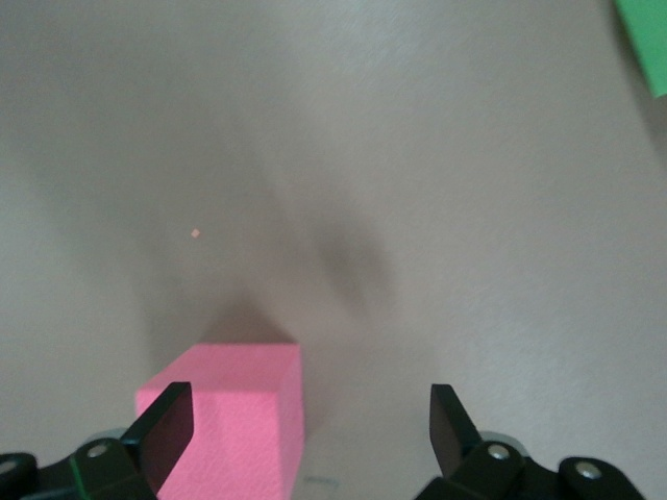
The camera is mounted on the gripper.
From this vantage point, how far off is the pink block located at (242,455) in metres? Approximately 0.16 m
Moving forward 0.06 m along where it's aimed, does the hand stay short of the green block located at (647,25)? Reply YES or NO. NO
Which side would I find the green block located at (647,25) on relative to my fingers, left or right? Right
Quick one: lateral offset from the jaws to the pink block located at (242,455) in metres? 0.03 m left
